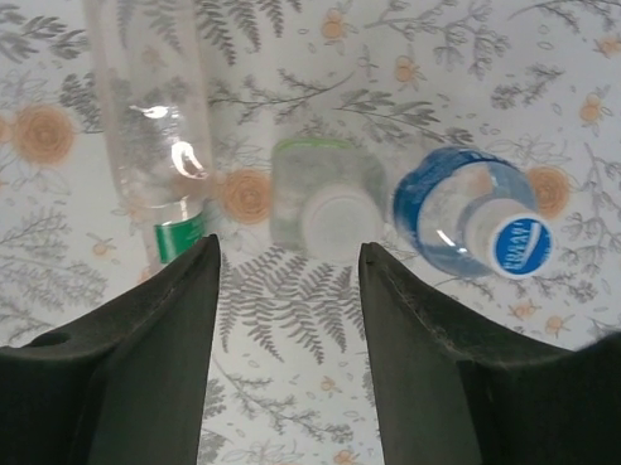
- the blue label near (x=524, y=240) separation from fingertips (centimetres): 10.9
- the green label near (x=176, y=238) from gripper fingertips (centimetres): 17.9
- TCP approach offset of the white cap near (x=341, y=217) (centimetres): 3.7
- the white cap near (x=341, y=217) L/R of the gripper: right
